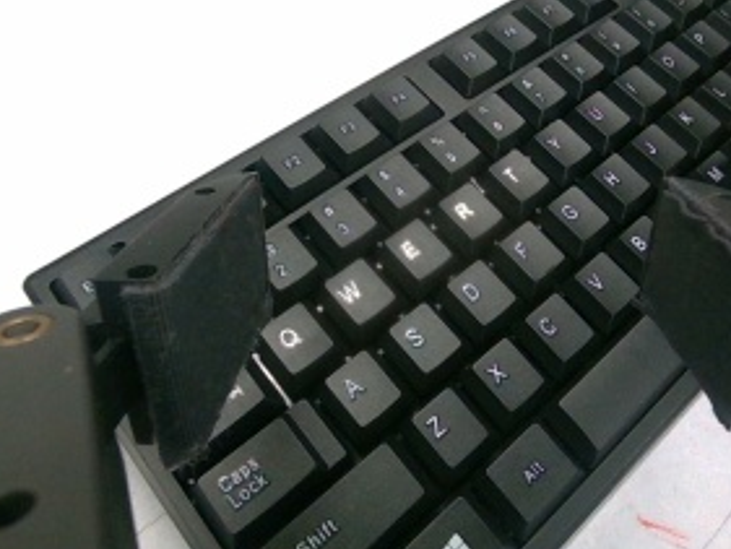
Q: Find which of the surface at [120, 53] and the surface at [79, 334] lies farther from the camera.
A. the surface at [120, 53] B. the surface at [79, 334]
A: A.
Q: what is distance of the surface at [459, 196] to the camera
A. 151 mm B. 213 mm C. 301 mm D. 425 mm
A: A.
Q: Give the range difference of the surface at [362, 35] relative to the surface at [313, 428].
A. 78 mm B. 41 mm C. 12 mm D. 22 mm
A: A.
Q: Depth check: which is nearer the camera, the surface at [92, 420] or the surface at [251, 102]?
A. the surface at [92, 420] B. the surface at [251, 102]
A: A.
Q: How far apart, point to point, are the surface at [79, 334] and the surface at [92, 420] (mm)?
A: 17 mm
